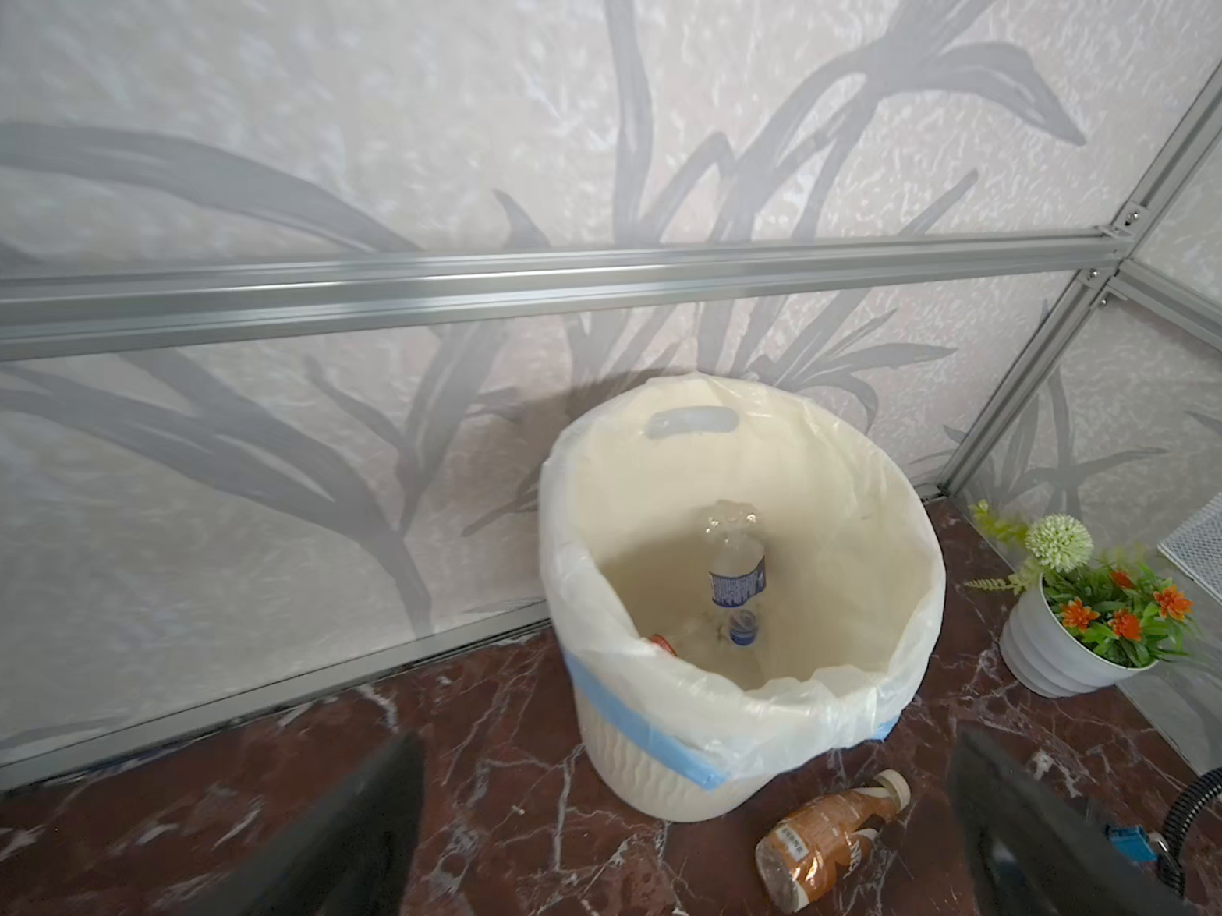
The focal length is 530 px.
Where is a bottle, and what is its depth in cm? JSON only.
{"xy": [816, 846], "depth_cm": 43.9}
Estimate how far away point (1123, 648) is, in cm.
54.5
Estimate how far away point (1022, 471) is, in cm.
78.8
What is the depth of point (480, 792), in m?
0.476
